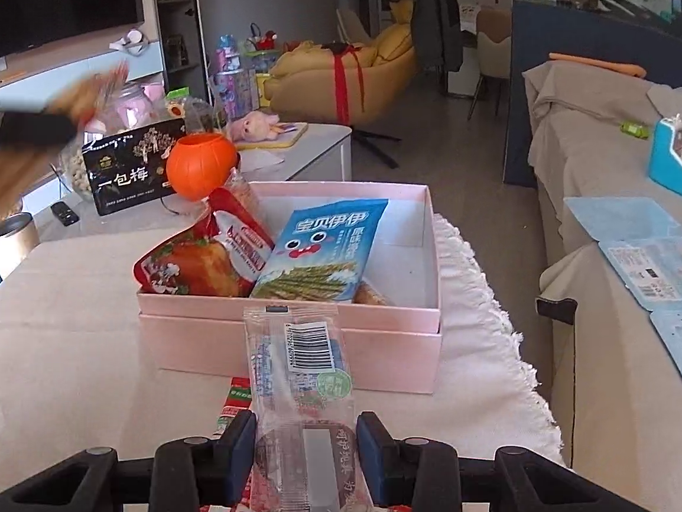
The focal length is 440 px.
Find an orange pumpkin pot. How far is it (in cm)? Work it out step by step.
Pixel: (201, 164)
Edge pixels: (176, 193), (223, 134)
Span in the image = sqrt((223 - 176)^2 + (193 - 134)^2) = 75 px
Actual span: about 14.9 cm
Depth = focal length * actual span / span in the image = 440 * 14.9 / 75 = 87.4 cm
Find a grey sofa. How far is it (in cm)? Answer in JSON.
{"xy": [592, 163], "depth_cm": 89.3}
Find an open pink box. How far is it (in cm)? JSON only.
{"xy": [206, 340], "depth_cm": 28.6}
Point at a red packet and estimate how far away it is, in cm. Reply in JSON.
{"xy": [204, 256], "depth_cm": 32.0}
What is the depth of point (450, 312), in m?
0.342
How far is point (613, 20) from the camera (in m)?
1.171
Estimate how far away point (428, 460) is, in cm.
8.7
